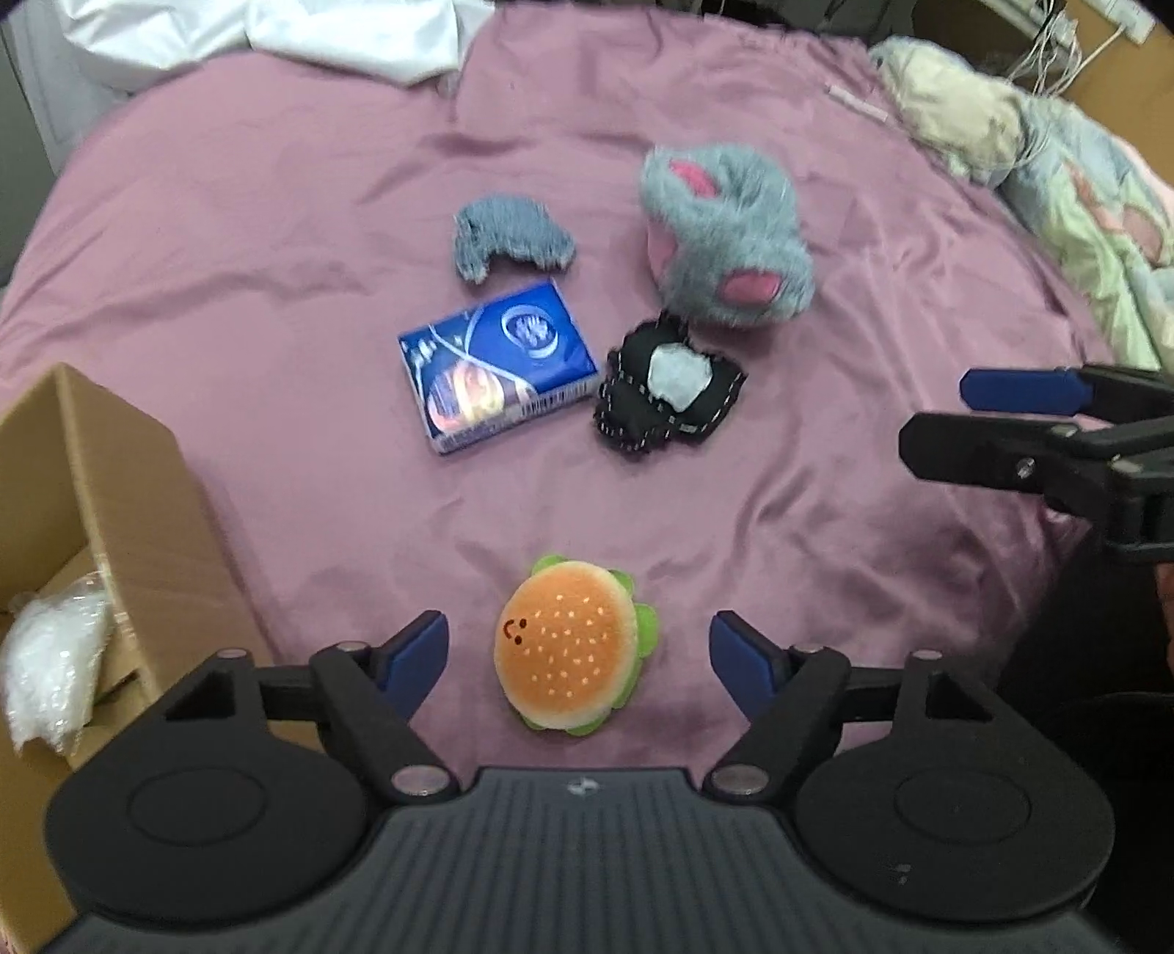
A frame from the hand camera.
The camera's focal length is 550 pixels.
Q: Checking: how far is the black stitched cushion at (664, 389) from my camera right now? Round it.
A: 22 centimeters or so.
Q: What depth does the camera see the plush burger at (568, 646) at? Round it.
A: About 17 centimeters from the camera.
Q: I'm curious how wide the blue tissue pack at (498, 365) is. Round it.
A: 7 centimeters
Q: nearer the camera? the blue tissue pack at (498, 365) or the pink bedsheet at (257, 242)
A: The blue tissue pack, I think.
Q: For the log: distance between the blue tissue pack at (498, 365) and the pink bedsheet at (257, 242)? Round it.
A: Roughly 17 centimeters in a straight line.
